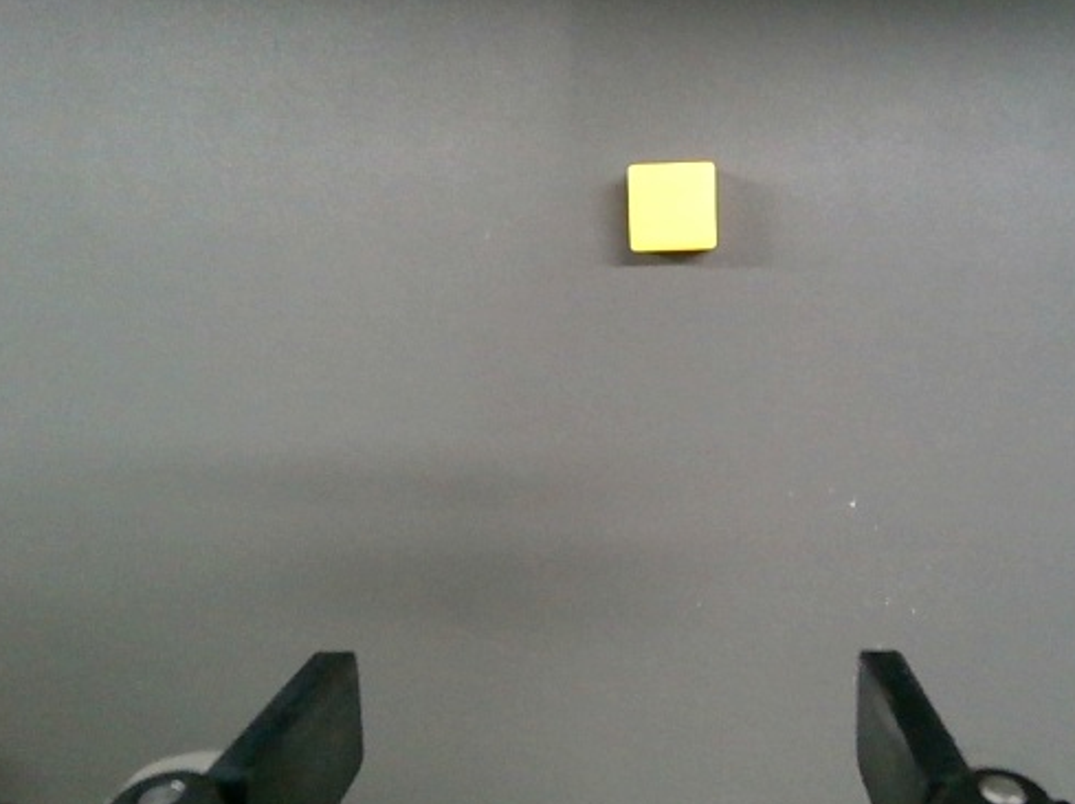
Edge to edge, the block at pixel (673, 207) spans 2.0 in.
